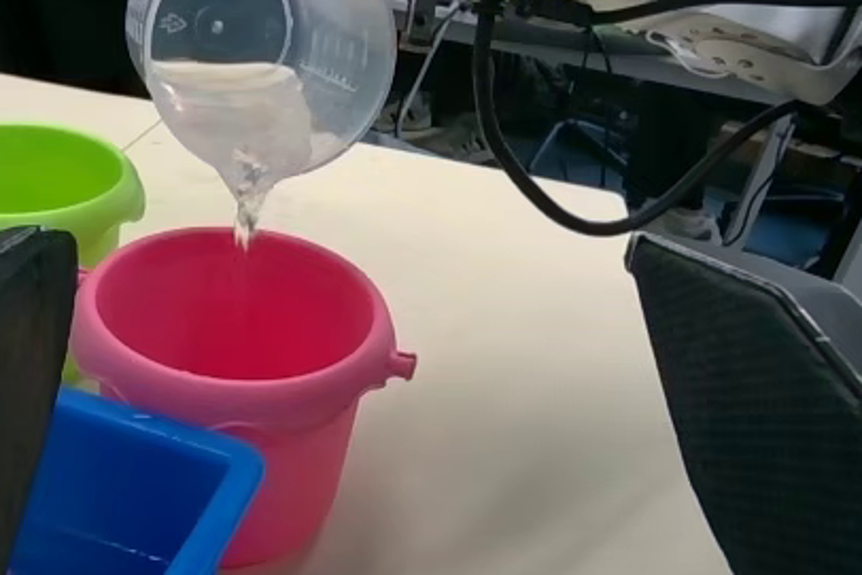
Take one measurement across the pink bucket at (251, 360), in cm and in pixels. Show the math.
Actual size: about 12.2 cm
Edge pixels: (161, 237), (338, 478)
Apparent size = sqrt((338 - 161)^2 + (478 - 237)^2) = 299 px
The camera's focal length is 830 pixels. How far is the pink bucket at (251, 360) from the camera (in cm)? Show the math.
Distance = focal length * actual size / apparent size = 830 * 12.2 / 299 = 33.9 cm
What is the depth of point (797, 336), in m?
0.07
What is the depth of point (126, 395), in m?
0.27
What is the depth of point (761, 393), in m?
0.07
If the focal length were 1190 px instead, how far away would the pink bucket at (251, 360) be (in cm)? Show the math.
Distance = focal length * actual size / apparent size = 1190 * 12.2 / 299 = 48.6 cm
